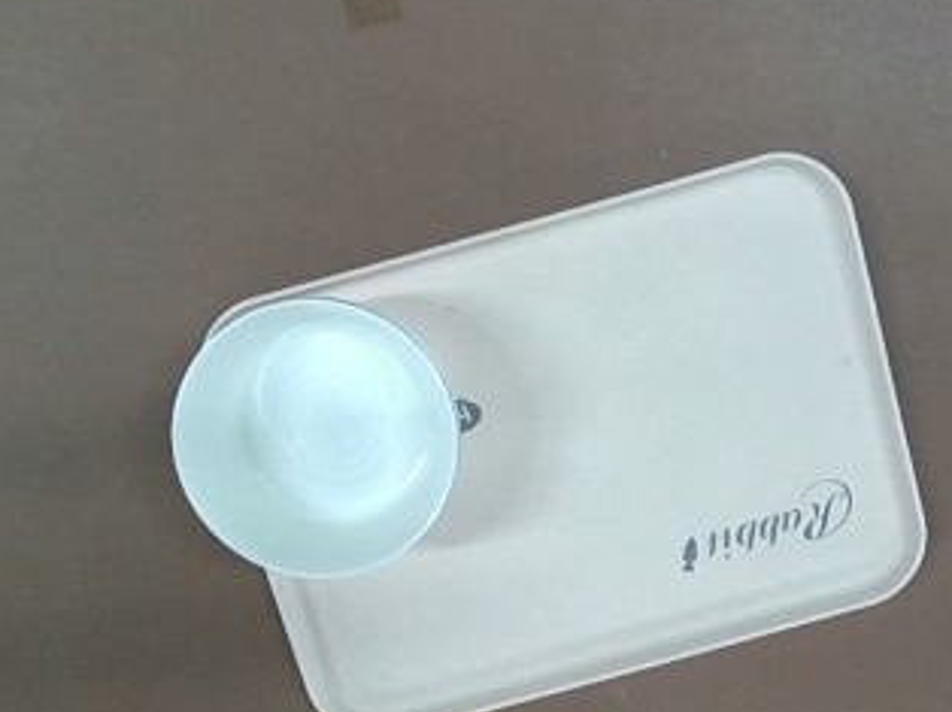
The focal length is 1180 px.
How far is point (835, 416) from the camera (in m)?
0.56
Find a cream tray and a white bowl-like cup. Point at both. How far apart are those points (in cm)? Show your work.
Cream tray: pixel (771, 410), depth ≈ 55.4 cm
White bowl-like cup: pixel (316, 434), depth ≈ 53.0 cm
Offset across the image ≈ 20.9 cm
Depth offset = 55.4 − 53.0 = 2.4 cm
Total distance = √(offset across the image² + depth offset²) = √(20.9² + 2.4²) = 21.0 cm
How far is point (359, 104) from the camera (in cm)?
52.4
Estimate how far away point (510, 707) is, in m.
0.58
